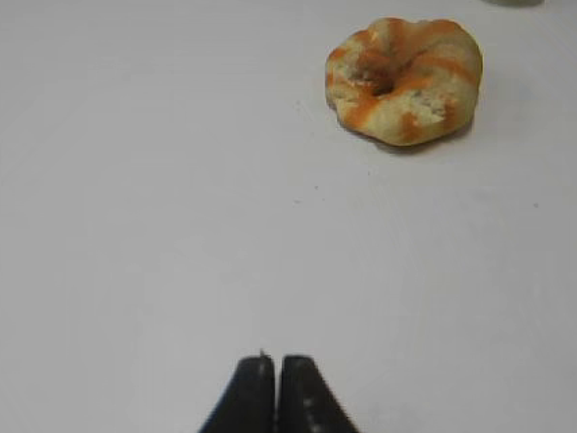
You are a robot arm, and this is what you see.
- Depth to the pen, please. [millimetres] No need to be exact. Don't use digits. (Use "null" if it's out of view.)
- null
